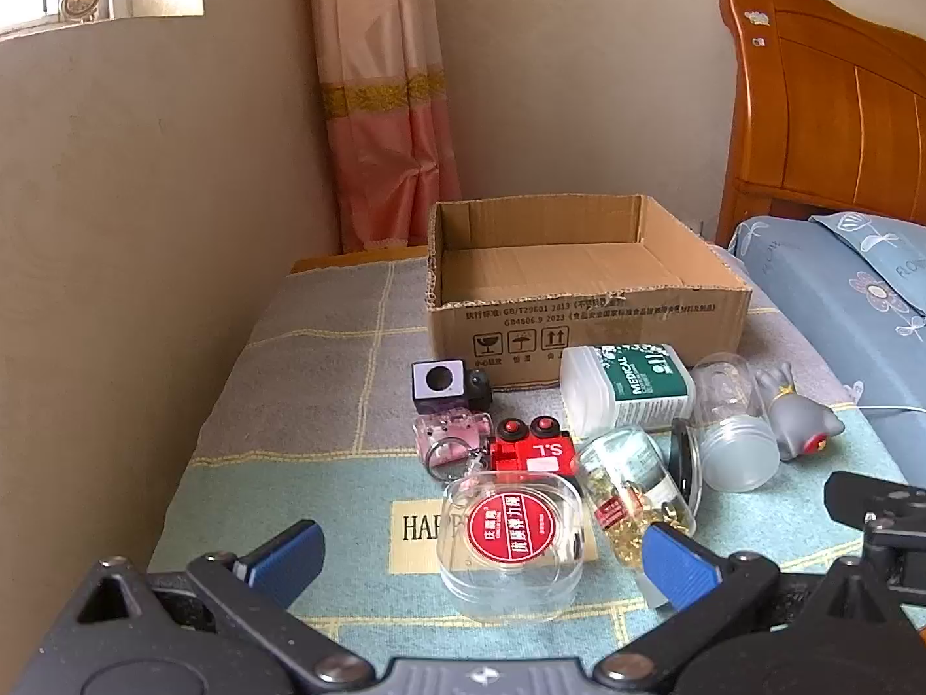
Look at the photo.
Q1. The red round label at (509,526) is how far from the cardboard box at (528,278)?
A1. 305 millimetres

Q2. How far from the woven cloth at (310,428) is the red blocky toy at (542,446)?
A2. 175 millimetres

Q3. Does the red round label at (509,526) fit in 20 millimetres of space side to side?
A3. no

